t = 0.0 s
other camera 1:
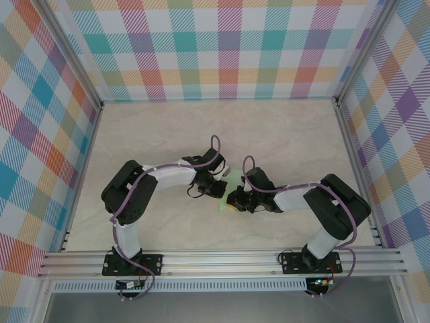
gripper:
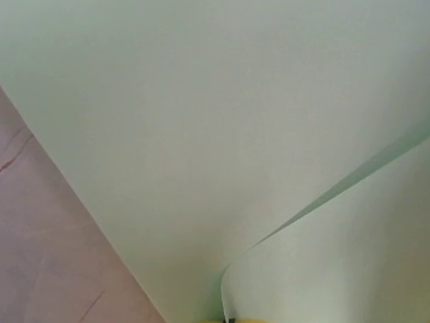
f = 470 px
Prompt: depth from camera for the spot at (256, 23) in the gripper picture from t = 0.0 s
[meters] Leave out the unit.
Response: 0.082

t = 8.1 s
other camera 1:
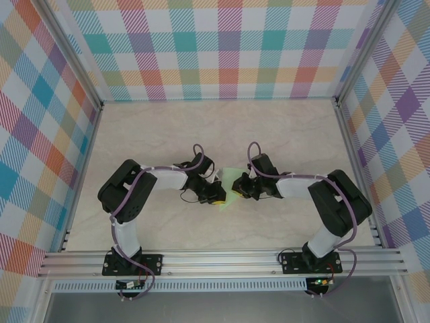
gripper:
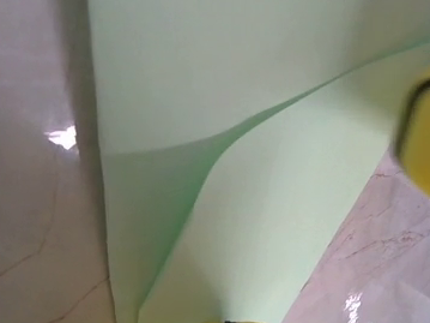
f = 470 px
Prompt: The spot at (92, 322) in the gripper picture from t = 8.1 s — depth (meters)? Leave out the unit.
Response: 0.068

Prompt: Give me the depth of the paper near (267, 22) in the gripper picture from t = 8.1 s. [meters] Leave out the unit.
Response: 0.069

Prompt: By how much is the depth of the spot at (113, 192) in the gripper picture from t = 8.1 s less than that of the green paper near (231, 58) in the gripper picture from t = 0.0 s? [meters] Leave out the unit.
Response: 0.020

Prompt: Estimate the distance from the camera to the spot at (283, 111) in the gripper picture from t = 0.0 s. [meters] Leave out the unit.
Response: 0.087

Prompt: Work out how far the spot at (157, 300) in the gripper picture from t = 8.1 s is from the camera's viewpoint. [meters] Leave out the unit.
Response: 0.076

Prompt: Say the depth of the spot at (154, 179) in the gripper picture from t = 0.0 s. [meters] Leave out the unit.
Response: 0.081

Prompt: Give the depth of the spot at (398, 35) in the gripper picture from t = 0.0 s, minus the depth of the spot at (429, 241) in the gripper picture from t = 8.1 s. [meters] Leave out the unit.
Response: -0.088

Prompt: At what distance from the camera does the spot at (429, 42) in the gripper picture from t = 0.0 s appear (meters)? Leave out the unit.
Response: 0.094

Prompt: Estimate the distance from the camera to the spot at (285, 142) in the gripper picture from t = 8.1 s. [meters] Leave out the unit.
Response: 0.084

